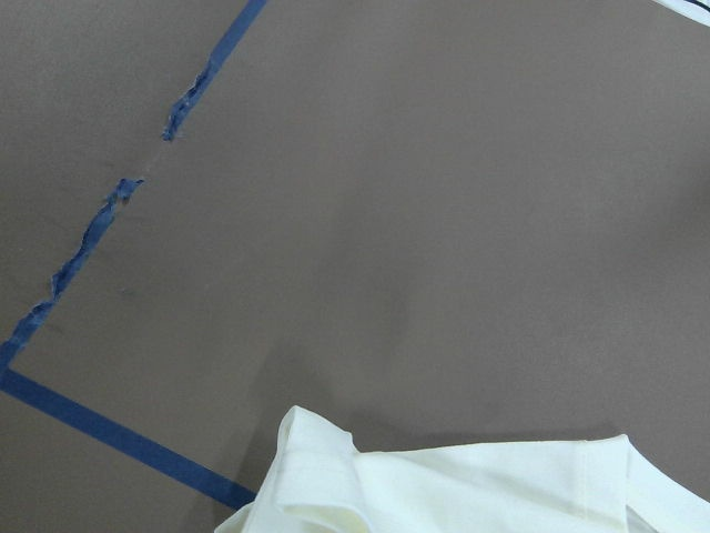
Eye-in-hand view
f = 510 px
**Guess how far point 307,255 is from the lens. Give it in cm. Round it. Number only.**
28

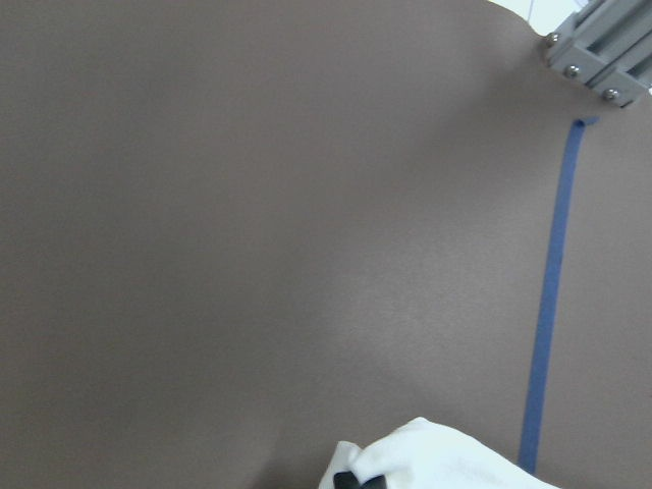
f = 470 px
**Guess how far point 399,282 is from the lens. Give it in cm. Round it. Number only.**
24

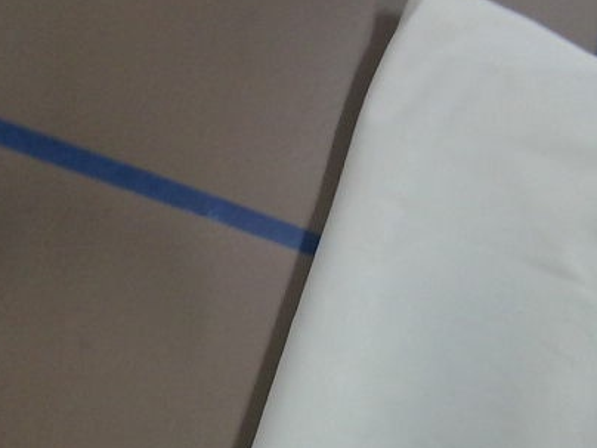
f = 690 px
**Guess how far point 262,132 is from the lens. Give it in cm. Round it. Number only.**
29

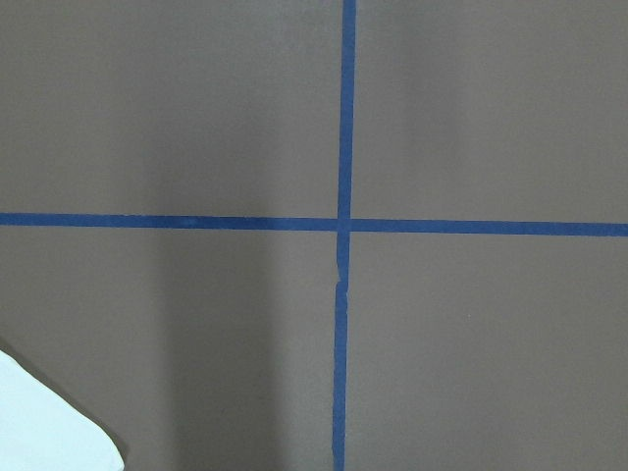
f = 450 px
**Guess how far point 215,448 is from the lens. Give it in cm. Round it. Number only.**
37

